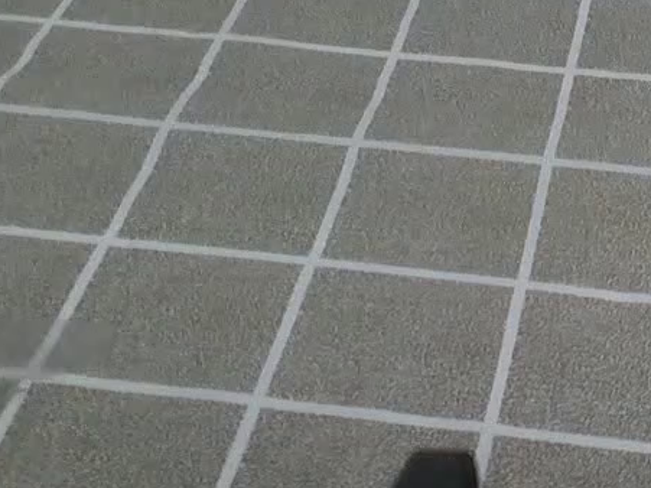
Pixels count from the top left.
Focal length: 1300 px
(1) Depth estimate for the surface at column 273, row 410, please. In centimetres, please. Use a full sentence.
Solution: The surface at column 273, row 410 has a depth from the camera of 27.4 centimetres.
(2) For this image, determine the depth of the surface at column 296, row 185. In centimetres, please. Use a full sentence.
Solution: Relative to the camera, the surface at column 296, row 185 sits at a depth of 32.1 centimetres.
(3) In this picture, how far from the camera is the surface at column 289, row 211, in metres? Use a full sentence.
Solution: In this image, the depth of the surface at column 289, row 211 is roughly 0.316 metres.
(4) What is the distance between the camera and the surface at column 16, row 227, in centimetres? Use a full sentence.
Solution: Along the camera's viewing axis, the surface at column 16, row 227 is 32.2 centimetres out.
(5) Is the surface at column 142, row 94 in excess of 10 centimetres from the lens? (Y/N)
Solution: Y
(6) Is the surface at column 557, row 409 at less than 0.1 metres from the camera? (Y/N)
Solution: N
